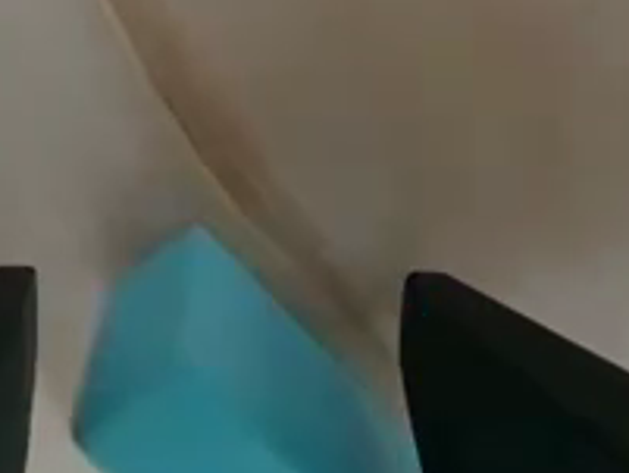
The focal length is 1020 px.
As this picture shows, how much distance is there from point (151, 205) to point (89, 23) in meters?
0.021

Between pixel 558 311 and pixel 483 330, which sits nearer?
pixel 483 330

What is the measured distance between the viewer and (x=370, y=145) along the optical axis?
4.26 inches

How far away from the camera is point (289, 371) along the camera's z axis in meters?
0.105

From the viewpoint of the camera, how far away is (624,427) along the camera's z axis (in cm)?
7.5

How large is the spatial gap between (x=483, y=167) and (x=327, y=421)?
0.101ft

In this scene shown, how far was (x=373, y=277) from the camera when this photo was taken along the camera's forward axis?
0.115 meters

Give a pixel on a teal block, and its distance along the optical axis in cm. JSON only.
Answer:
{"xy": [255, 458], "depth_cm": 9.4}

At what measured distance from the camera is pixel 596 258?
114mm

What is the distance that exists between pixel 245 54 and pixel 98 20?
0.016 meters

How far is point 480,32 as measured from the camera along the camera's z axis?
103 mm

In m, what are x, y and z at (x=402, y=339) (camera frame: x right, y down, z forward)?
(0.008, 0.010, 0.109)

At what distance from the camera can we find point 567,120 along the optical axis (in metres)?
0.108

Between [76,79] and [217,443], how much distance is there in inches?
1.57

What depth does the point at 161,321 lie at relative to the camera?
9.9 centimetres

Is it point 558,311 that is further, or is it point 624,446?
point 558,311

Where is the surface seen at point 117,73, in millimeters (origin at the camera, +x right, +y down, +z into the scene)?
(-21, -17, 104)
